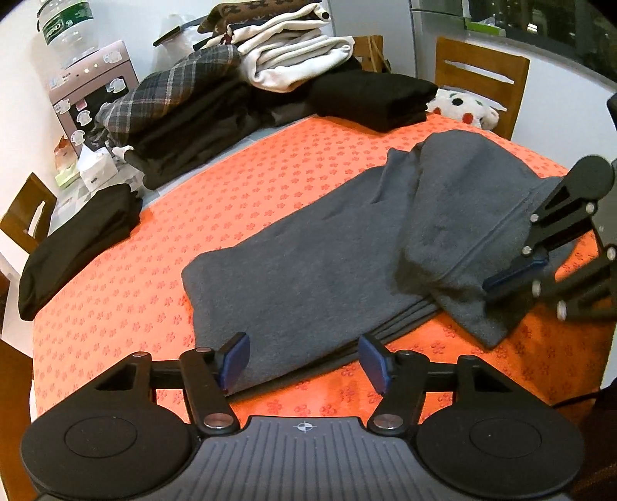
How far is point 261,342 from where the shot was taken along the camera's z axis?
0.643ft

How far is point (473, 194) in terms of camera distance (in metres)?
0.211

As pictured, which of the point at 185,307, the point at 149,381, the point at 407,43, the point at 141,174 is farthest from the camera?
the point at 407,43

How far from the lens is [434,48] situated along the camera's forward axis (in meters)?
0.866

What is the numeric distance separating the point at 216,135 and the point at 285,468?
0.502 m

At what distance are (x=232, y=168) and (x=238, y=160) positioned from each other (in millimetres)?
22

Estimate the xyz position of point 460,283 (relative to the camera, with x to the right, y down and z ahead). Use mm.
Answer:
(111, 10, 186)

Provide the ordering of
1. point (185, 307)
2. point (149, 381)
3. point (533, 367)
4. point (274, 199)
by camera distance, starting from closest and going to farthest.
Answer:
point (149, 381)
point (533, 367)
point (185, 307)
point (274, 199)

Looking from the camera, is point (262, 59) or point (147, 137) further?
point (262, 59)

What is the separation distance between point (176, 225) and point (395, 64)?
4.242 feet

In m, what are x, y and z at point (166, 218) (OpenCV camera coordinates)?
(-0.195, -0.071, 0.370)

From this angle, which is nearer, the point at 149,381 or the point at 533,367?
the point at 149,381

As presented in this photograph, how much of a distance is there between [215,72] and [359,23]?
3.750ft

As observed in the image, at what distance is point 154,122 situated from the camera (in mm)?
369

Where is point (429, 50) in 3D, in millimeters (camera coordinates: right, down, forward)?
(534, -939, 888)

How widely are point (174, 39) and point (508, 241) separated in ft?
2.846

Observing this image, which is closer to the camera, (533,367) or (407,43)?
(533,367)

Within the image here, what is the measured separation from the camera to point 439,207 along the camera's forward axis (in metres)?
0.201

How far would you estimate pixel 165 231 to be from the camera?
0.349m

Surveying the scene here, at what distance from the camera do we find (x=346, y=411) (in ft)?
0.574

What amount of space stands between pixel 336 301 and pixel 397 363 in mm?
122

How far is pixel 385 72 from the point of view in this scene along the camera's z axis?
893 millimetres

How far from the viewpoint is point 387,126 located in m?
0.413
